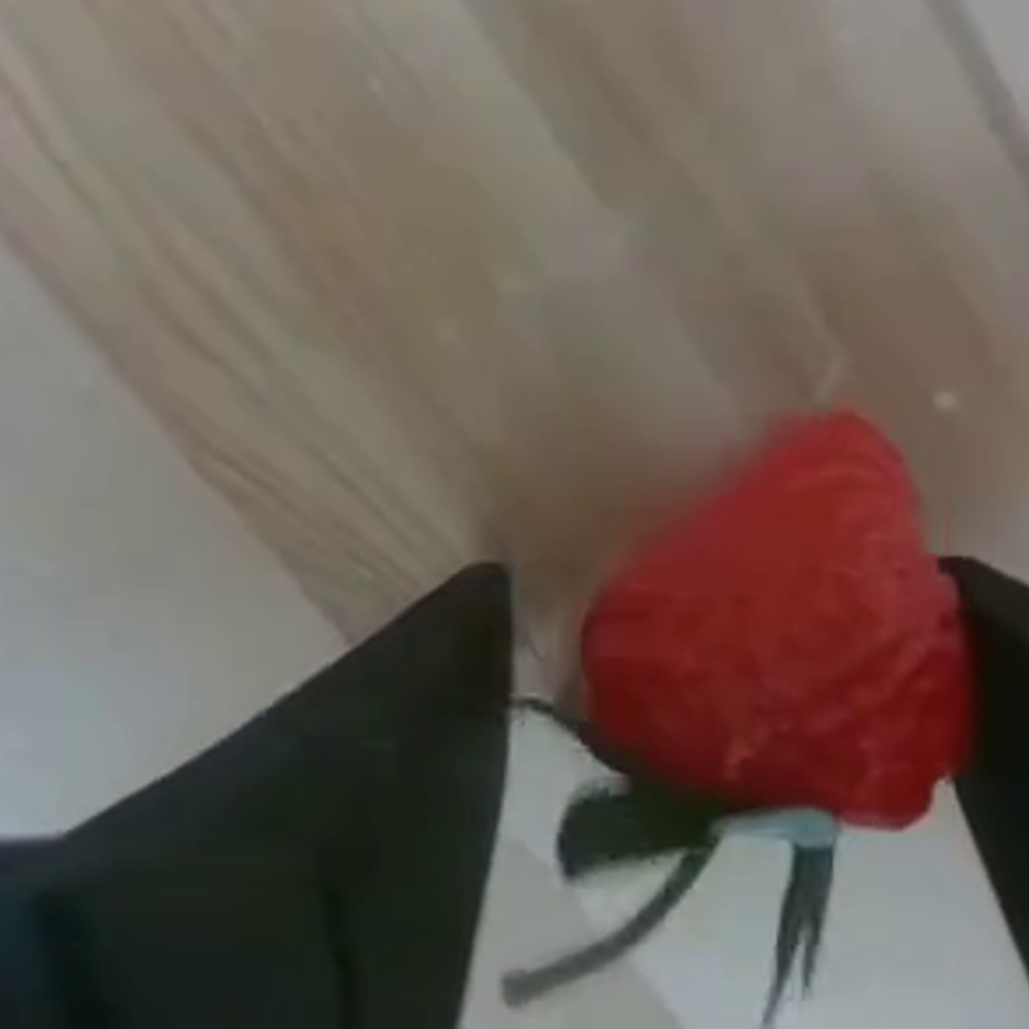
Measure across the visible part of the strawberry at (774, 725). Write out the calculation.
Physical span: about 3.1 cm
Edges: (585, 686), (959, 764)
Span in the image = sqrt((959 - 585)^2 + (764 - 686)^2) = 382 px
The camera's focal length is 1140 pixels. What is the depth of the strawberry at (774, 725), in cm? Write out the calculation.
Depth = focal length * physical span / span in the image = 1140 * 3.1 / 382 = 9.3 cm
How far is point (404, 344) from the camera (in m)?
0.10
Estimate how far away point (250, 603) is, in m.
0.11
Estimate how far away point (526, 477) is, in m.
0.11
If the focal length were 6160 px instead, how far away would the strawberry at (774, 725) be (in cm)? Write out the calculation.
Depth = focal length * physical span / span in the image = 6160 * 3.1 / 382 = 50.0 cm
